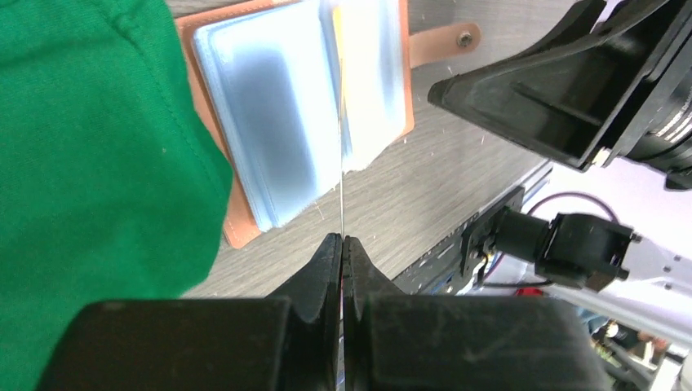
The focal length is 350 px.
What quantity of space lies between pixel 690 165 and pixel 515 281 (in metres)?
0.495

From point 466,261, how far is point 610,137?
277mm

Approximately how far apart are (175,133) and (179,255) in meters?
0.044

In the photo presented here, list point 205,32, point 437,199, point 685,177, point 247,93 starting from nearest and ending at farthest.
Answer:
point 205,32 < point 247,93 < point 685,177 < point 437,199

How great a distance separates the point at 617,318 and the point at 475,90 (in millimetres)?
757

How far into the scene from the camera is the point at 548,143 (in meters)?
0.193

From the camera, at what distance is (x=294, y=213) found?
0.188 metres

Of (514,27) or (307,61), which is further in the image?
(514,27)

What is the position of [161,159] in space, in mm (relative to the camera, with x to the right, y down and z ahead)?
(-64, -14, 122)

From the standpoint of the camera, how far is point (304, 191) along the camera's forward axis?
7.47 inches

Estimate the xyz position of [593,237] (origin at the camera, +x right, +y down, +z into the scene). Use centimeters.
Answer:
(28.4, 4.5, 40.0)

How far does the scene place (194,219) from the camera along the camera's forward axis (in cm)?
13.2

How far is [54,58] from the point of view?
0.321ft

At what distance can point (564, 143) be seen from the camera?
19.2 centimetres

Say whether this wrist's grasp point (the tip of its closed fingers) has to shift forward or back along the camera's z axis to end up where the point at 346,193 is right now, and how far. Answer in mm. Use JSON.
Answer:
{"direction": "forward", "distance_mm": 86}

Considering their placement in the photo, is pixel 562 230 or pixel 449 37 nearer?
pixel 449 37

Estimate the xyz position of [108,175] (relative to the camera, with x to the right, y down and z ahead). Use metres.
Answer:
(-0.076, -0.007, 0.112)

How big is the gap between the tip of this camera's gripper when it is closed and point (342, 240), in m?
0.016

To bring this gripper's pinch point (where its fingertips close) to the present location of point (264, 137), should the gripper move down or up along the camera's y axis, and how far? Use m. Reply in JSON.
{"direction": "up", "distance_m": 0.045}

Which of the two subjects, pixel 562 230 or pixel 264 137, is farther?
pixel 562 230

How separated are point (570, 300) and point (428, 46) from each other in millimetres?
727

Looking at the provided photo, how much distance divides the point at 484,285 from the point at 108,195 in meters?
0.536

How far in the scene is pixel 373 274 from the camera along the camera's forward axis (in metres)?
0.097

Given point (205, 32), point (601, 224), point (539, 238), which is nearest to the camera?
point (205, 32)

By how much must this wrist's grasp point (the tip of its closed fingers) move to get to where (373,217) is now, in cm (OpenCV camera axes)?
(2.3, -0.3, 11.9)

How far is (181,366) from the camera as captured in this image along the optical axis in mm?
30

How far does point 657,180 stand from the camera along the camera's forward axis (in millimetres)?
605
